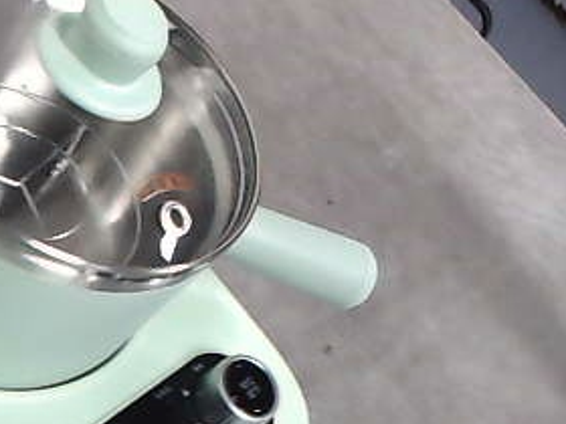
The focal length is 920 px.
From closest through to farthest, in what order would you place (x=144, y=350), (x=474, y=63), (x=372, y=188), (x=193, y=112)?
(x=193, y=112) < (x=144, y=350) < (x=372, y=188) < (x=474, y=63)

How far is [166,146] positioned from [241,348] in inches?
4.68

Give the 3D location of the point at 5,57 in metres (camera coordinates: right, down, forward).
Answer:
(-0.111, -0.062, 0.361)

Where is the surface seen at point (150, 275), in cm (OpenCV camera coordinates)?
(-4.4, 2.1, 30.4)

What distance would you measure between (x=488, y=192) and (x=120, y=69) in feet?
1.705

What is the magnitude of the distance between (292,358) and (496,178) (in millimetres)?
335

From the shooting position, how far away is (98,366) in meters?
0.377

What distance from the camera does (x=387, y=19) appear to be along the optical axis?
0.862 meters

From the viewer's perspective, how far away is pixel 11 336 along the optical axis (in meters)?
0.312

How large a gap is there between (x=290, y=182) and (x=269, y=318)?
0.123 m

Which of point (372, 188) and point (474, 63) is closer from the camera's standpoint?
point (372, 188)

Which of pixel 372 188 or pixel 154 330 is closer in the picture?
pixel 154 330

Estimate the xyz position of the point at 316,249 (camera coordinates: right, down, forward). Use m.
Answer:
(0.014, 0.016, 0.407)

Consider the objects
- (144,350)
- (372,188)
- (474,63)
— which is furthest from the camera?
(474,63)

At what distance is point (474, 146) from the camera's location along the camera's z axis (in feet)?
2.664

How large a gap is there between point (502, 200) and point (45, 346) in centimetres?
53.5

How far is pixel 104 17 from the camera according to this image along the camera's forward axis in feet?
0.986

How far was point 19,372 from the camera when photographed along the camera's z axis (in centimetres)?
33.4

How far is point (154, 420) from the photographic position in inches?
14.82

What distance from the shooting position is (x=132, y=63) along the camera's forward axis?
1.011 feet

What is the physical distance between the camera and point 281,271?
40.3cm

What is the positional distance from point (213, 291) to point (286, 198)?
0.606ft
